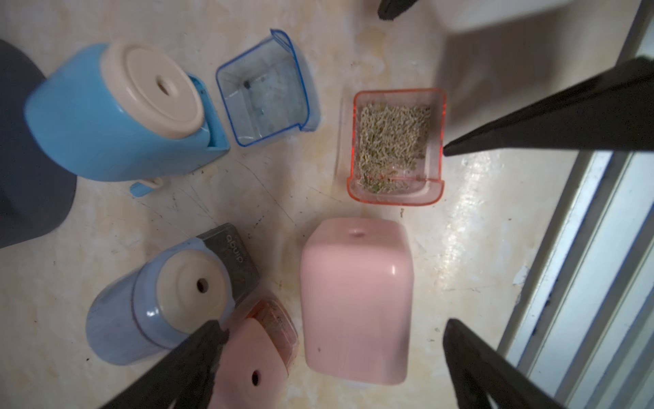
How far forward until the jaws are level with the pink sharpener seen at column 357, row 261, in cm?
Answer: 2.0 centimeters
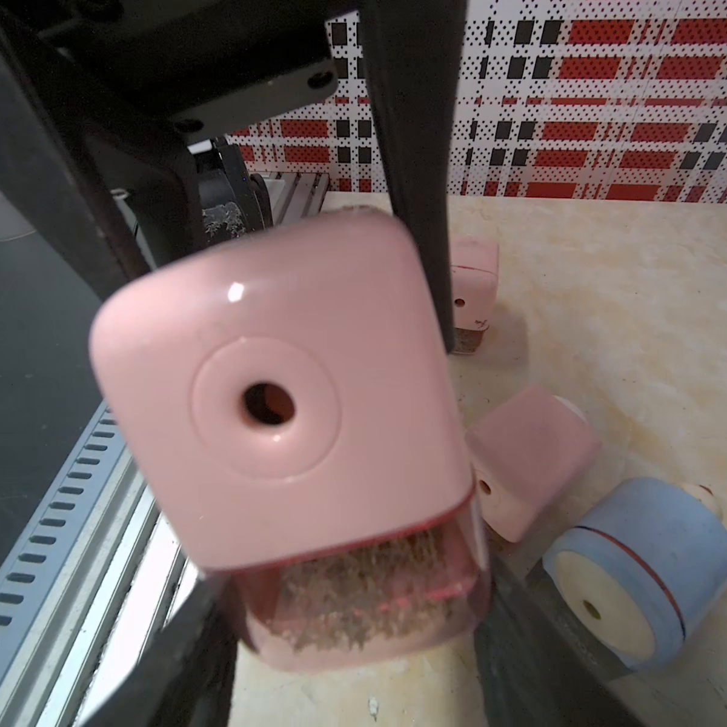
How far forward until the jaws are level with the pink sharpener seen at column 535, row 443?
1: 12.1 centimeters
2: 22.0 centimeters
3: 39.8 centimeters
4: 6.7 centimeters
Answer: 1: 12.1 centimeters
